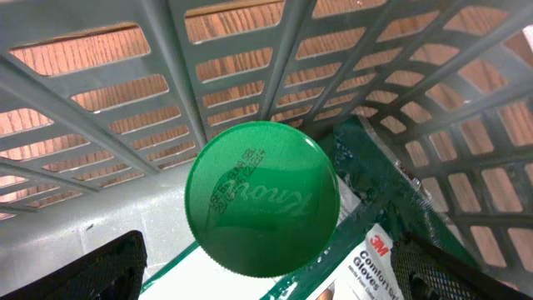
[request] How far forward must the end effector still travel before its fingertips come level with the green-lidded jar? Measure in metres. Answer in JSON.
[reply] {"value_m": 0.023}
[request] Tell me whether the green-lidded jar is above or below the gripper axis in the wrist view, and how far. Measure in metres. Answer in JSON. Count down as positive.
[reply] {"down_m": -0.004}
